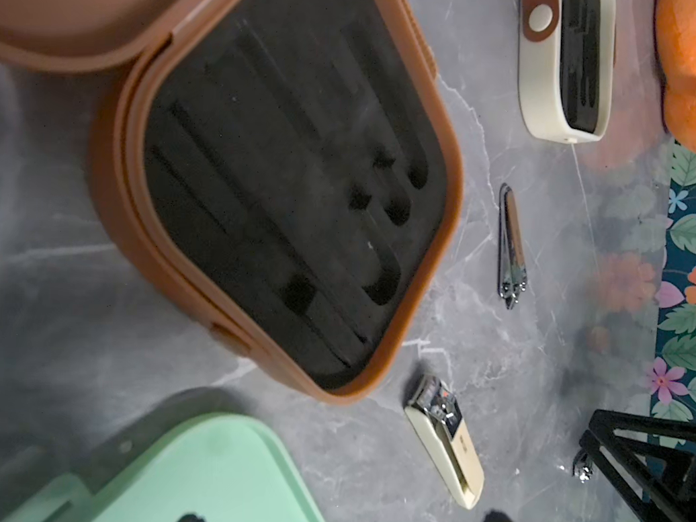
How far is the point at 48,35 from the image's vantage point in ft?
0.260

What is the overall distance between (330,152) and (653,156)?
524 millimetres

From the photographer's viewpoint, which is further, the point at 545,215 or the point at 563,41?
the point at 545,215

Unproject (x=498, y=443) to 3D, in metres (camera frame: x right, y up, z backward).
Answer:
(0.089, -0.101, -0.260)

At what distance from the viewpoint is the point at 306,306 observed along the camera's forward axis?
0.127 metres

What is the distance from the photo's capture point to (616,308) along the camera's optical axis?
0.442 meters

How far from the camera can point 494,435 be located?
0.256 meters

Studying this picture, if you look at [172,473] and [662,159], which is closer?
[172,473]

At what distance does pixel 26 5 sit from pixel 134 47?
0.054 feet

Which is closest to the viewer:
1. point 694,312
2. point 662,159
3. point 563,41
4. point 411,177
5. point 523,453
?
point 411,177

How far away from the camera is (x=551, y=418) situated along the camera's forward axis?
0.323 meters

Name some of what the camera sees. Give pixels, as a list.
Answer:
- mint green case (183, 502)

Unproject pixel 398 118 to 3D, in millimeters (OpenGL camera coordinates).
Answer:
(17, 45, -153)

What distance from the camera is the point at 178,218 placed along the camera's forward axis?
98 millimetres

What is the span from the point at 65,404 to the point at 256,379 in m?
0.050

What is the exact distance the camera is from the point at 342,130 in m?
0.135

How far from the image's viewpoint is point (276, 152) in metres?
0.119

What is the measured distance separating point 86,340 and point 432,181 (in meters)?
0.121
